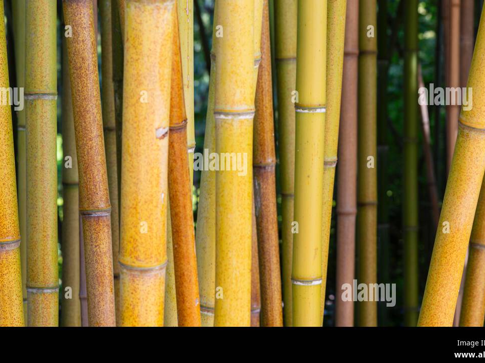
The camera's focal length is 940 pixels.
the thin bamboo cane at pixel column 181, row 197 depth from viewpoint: 1.81 meters
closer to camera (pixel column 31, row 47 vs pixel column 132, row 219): Pixel column 132, row 219
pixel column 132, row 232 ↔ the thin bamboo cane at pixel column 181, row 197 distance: 0.18 meters
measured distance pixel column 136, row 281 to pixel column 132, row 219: 0.12 meters
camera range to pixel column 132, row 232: 1.65 meters
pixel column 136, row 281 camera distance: 1.68 meters
